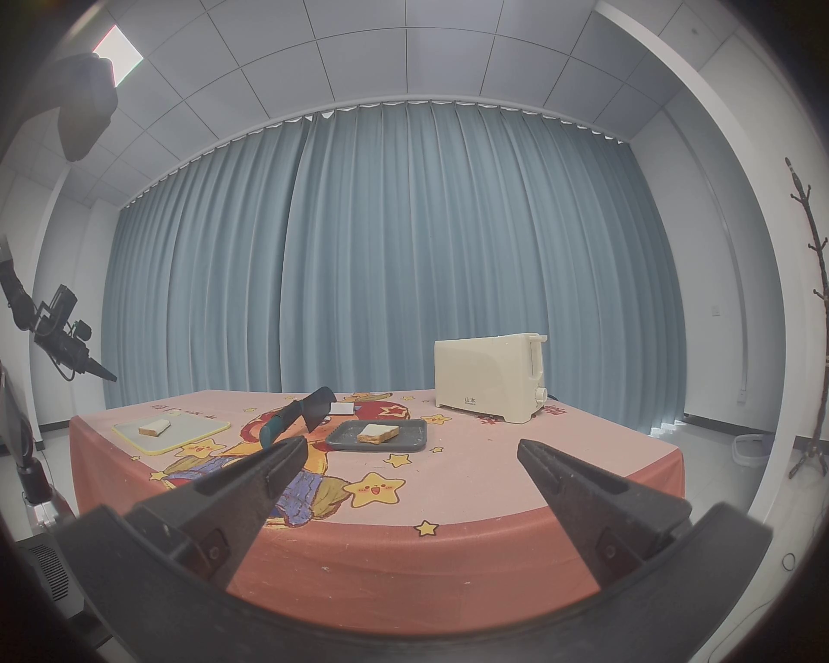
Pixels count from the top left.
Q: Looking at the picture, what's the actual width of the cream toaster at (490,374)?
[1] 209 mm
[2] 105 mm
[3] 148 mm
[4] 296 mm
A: 3
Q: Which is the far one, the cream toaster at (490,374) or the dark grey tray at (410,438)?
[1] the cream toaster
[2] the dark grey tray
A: 1
